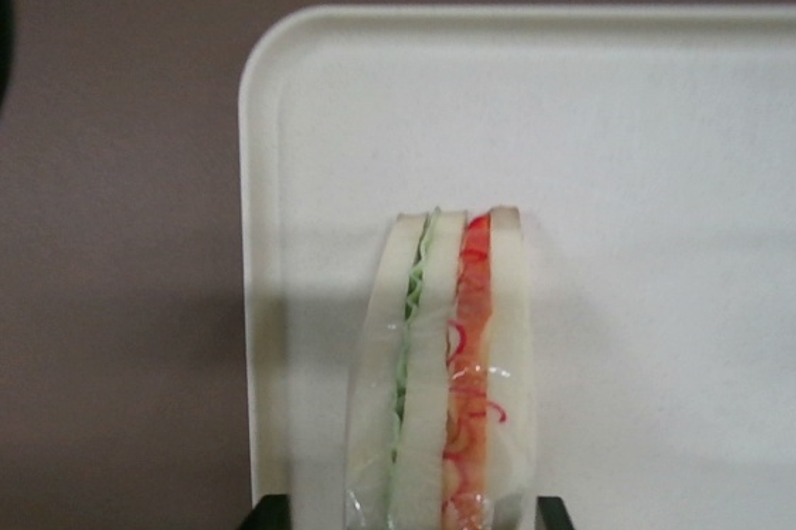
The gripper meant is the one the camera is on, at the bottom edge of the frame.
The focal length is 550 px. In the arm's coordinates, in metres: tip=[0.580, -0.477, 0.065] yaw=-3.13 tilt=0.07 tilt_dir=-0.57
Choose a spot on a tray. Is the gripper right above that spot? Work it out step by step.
Tray: pixel (700, 163)
Going straight down, the gripper lands at: (416, 513)
Offset right in the image ≈ 0.100 m
Offset up in the image ≈ 0.110 m
Image right, in the arm's axes = (cos(yaw), sin(yaw)) = (cos(-3.13), sin(-3.13)) = (-1.000, -0.012)
Image up, in the arm's axes = (-sin(yaw), cos(yaw)) = (0.012, -1.000)
Move = offset right × image right + offset up × image up = 0.100 × (-1.000, -0.012) + 0.110 × (0.012, -1.000) = (-0.099, -0.111) m
Target = tip + move = (0.580, -0.477) + (-0.099, -0.111) = (0.481, -0.588) m
Distance to move = √((-0.099)² + (-0.111)²) = 0.149 m
Lined up (within 0.02 m)? 0.149 ≥ 0.02, so no
